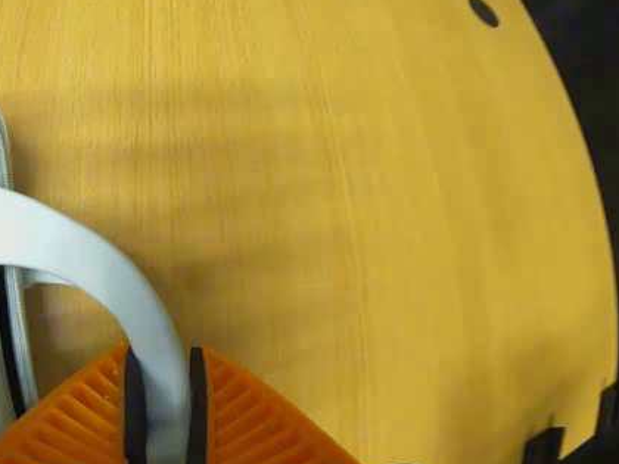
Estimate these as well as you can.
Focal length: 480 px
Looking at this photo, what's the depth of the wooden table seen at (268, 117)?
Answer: 32 cm
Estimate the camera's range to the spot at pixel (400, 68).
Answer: 40 cm
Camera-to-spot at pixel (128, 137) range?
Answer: 26 cm
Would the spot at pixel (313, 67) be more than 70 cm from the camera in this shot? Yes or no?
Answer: no
